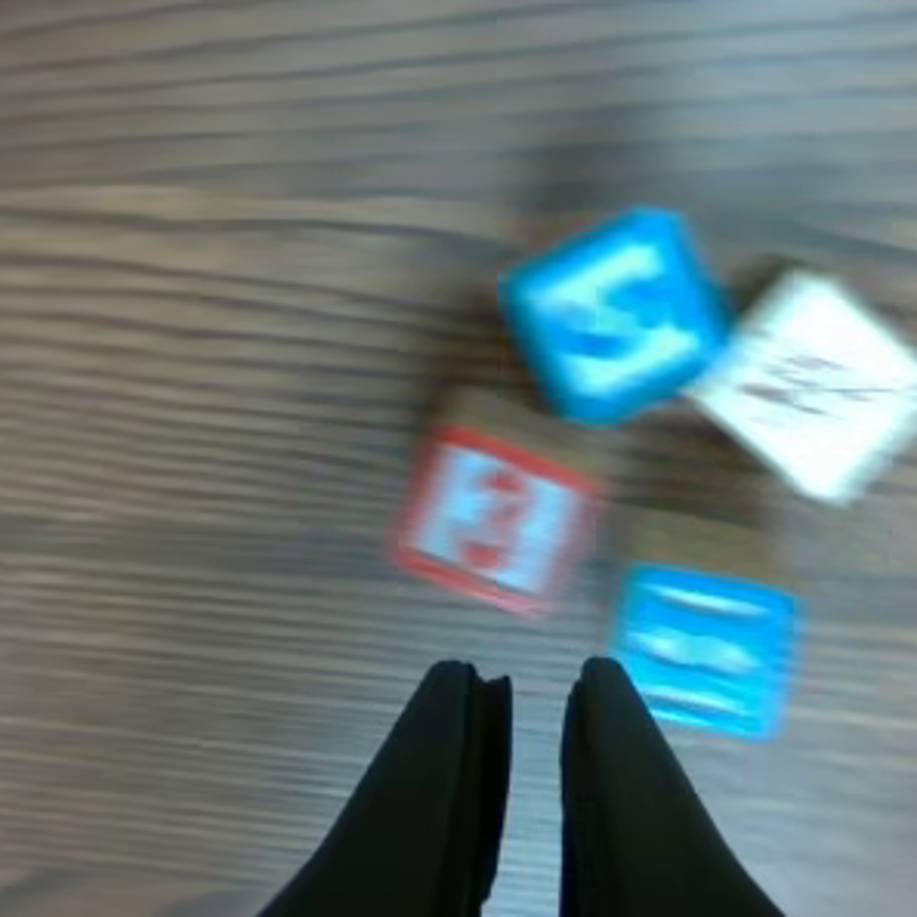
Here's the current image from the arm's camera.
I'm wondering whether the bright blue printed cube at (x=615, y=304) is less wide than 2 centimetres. No.
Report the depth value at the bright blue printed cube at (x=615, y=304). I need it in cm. 17.2 centimetres.
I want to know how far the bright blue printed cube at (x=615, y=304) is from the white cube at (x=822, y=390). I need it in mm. 38 millimetres.
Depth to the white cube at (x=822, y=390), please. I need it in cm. 17.1 centimetres.
